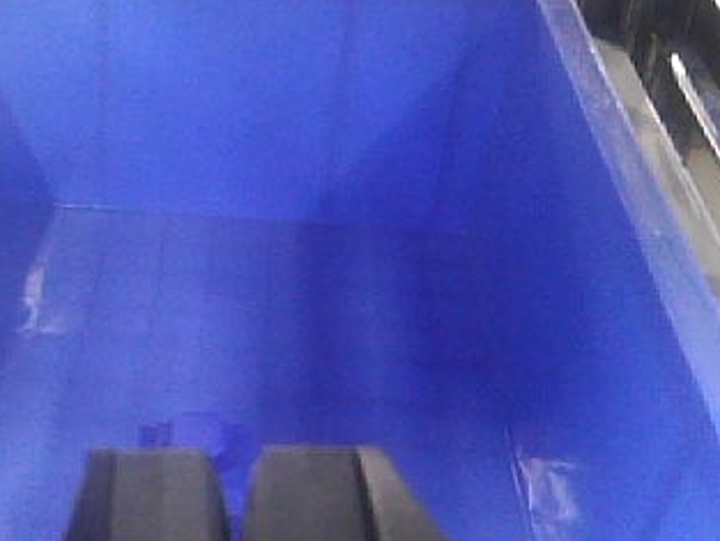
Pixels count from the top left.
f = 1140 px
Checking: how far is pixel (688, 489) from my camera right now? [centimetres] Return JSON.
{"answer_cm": 36.8}
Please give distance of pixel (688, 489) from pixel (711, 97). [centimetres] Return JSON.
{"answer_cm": 58.3}
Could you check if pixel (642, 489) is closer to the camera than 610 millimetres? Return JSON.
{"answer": true}
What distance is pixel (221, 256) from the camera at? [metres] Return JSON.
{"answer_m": 0.658}
